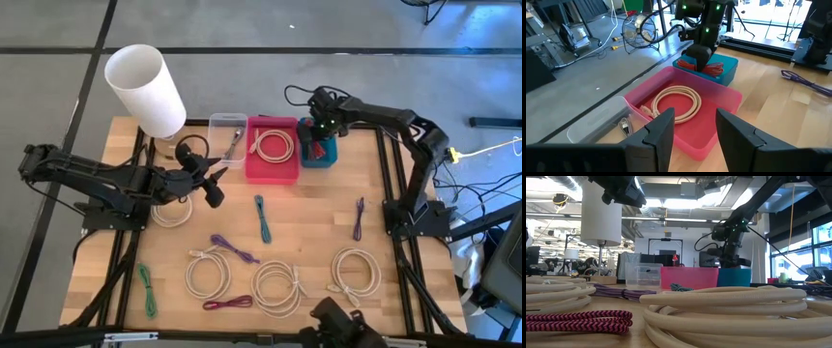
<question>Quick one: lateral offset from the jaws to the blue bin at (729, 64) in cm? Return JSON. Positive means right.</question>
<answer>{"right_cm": 14.8}</answer>
